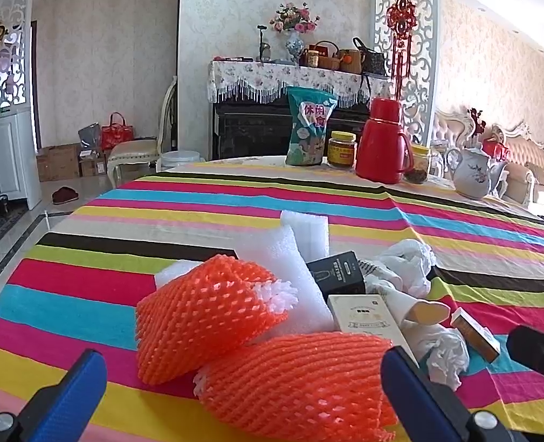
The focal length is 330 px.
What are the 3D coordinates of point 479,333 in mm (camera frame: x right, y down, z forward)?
(218, 108, 282)

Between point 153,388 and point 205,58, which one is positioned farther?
point 205,58

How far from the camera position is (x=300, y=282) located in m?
0.275

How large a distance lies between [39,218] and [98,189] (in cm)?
80.9

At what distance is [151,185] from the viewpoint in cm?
74.0

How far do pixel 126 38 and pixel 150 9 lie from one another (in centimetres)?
47.0

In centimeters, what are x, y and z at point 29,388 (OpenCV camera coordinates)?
(-20.7, 13.9, 20.2)

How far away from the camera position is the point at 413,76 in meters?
2.416

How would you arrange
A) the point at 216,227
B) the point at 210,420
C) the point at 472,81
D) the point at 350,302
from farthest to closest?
the point at 472,81
the point at 216,227
the point at 350,302
the point at 210,420

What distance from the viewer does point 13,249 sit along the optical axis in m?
1.885

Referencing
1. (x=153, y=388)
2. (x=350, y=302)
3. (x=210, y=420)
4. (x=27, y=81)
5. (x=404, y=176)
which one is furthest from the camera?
(x=27, y=81)

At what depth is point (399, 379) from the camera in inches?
3.62

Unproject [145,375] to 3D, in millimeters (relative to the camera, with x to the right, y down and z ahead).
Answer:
(-88, 108, 203)

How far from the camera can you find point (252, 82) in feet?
7.997

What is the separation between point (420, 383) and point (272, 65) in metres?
2.679

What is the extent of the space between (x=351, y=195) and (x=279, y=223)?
26.8 cm

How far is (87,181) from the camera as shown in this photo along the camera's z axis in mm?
3390

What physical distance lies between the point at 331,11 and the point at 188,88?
1.546 m

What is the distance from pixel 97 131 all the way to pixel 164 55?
125.0 centimetres

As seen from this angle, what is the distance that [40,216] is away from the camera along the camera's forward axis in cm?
245.4

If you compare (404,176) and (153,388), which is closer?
(153,388)

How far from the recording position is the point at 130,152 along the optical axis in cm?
278.0
